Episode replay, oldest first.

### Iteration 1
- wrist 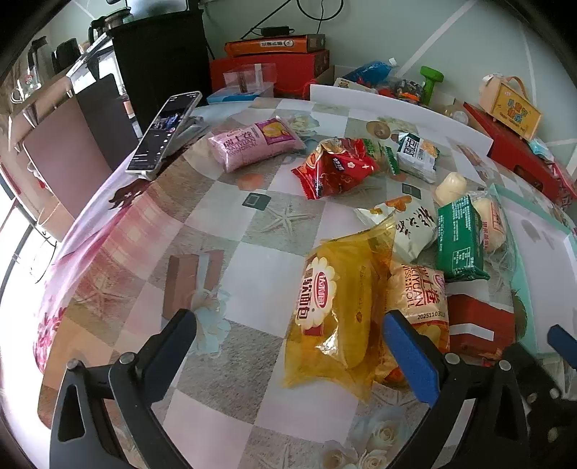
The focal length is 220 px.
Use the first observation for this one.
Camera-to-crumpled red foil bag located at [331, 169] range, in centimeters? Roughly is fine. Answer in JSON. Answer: {"result_cm": 19}

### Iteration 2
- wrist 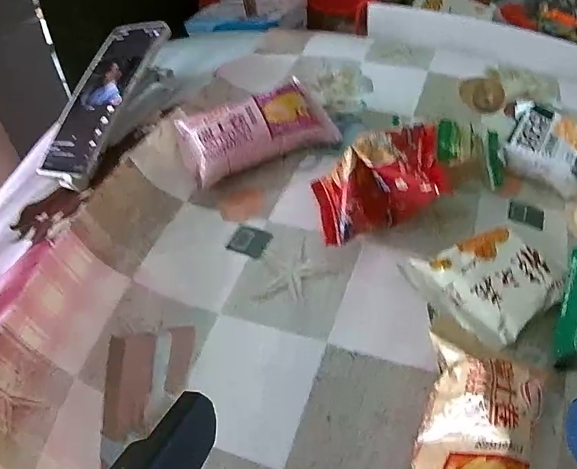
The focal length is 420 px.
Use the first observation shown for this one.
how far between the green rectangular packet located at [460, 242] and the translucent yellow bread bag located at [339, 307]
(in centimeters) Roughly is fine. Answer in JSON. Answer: {"result_cm": 12}

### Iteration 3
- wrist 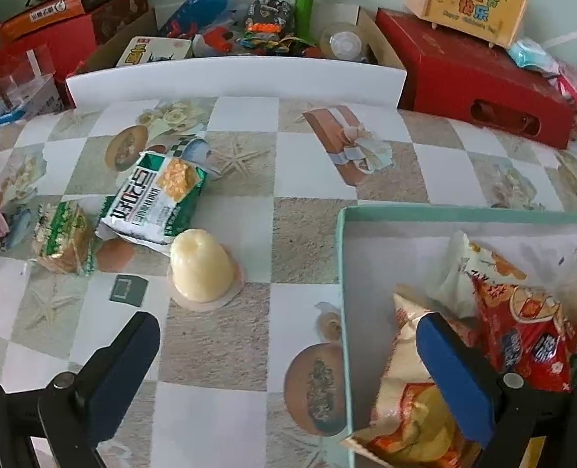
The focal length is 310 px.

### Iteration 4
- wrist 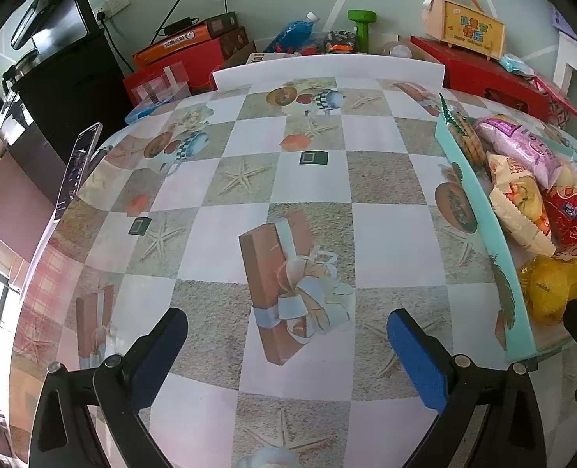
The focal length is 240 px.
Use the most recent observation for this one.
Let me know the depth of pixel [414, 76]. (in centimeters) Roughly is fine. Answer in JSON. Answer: {"result_cm": 29}
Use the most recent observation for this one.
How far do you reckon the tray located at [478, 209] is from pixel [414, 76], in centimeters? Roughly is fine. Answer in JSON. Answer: {"result_cm": 29}
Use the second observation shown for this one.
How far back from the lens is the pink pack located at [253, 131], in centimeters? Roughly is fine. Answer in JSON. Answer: {"result_cm": 27}
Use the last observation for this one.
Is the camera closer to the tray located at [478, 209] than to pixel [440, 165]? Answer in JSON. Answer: {"result": true}
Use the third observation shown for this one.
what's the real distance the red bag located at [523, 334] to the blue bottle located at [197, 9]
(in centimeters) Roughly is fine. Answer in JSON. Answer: {"result_cm": 58}
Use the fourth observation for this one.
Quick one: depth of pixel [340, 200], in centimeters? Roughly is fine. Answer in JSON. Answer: {"result_cm": 17}
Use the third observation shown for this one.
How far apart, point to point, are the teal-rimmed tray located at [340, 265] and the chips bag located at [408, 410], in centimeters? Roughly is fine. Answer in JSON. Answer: {"result_cm": 8}
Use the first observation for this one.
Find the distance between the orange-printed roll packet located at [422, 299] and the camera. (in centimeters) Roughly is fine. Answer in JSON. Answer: {"result_cm": 11}
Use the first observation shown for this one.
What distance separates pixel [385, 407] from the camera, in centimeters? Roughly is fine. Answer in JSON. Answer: {"result_cm": 11}
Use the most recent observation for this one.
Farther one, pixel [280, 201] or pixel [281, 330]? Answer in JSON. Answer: {"result": "pixel [280, 201]"}
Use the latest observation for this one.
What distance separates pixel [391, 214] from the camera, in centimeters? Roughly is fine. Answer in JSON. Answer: {"result_cm": 16}
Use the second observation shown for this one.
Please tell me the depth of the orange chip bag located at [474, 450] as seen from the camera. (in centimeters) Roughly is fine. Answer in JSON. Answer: {"result_cm": 12}
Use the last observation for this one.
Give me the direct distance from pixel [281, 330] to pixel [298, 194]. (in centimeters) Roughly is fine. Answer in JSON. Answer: {"result_cm": 10}
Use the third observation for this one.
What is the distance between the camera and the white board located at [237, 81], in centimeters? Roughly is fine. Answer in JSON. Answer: {"result_cm": 29}
